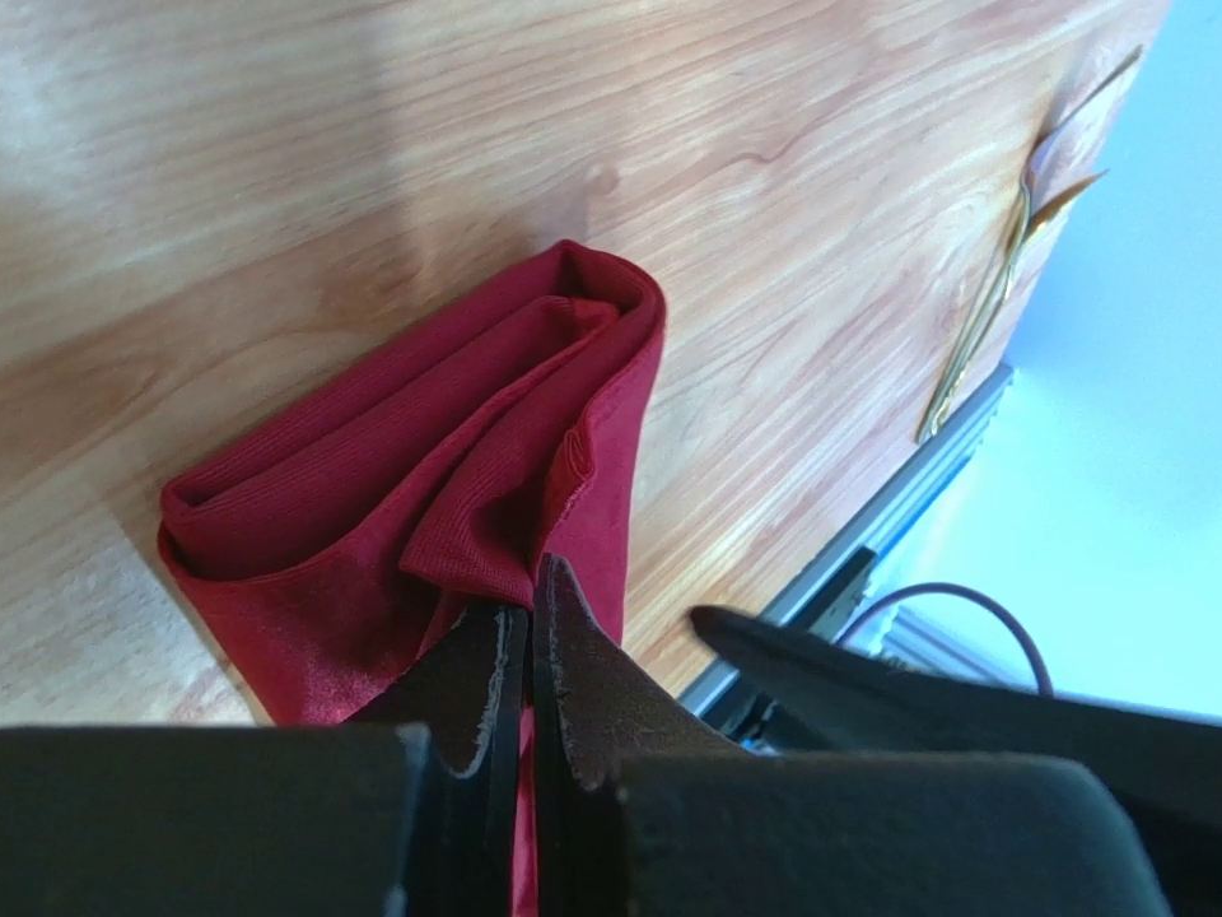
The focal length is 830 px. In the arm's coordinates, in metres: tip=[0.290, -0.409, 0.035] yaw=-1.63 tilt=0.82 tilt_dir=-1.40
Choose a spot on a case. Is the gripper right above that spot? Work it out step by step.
Case: at (416, 478)
Spot straight below the gripper: (444, 509)
Gap right in the picture ≈ -0.017 m
Gap up in the picture ≈ 0.028 m
Picture right, in the arm's axes = (cos(yaw), sin(yaw)) = (cos(-1.63), sin(-1.63)) = (-0.059, -0.998)
Picture up, in the arm's axes = (-sin(yaw), cos(yaw)) = (0.998, -0.059)
Move = gap right · picture right + gap up · picture up = -0.017 · (-0.059, -0.998) + 0.028 · (0.998, -0.059) = (0.029, 0.015) m
Goal = tip + move = (0.290, -0.409) + (0.029, 0.015) = (0.319, -0.394) m
Distance to move = √(0.029² + 0.015²) = 0.033 m
Lined up (within 0.02 m)? 0.033 ≥ 0.02, so no
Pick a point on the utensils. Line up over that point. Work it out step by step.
Utensils: at (992, 287)
Spot straight below the gripper: (444, 509)
Gap right in the picture ≈ 0.342 m
Gap up in the picture ≈ -0.081 m, after correcting for the viewing angle (in raw pixels, the point is above the landing spot)
Picture right, in the arm's axes = (cos(yaw), sin(yaw)) = (cos(-1.63), sin(-1.63)) = (-0.059, -0.998)
Picture up, in the arm's axes = (-sin(yaw), cos(yaw)) = (0.998, -0.059)
Move = gap right · picture right + gap up · picture up = 0.342 · (-0.059, -0.998) + (-0.081) · (0.998, -0.059) = (-0.101, -0.337) m
Goal = tip + move = (0.290, -0.409) + (-0.101, -0.337) = (0.189, -0.746) m
Distance to move = √((-0.101)² + (-0.337)²) = 0.352 m
Lined up to begin with (within 0.02 m)? 0.352 ≥ 0.02, so no
